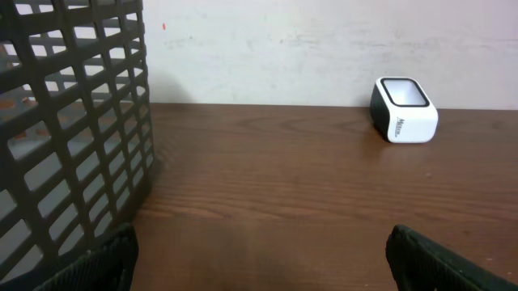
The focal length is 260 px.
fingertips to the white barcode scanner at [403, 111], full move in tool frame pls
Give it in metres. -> Shift 0.242 metres right, 0.070 metres down and 0.352 metres forward.
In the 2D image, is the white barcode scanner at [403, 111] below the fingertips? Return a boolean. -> False.
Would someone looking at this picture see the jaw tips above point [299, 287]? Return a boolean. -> True.
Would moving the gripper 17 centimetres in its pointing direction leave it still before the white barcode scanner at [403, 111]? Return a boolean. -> True
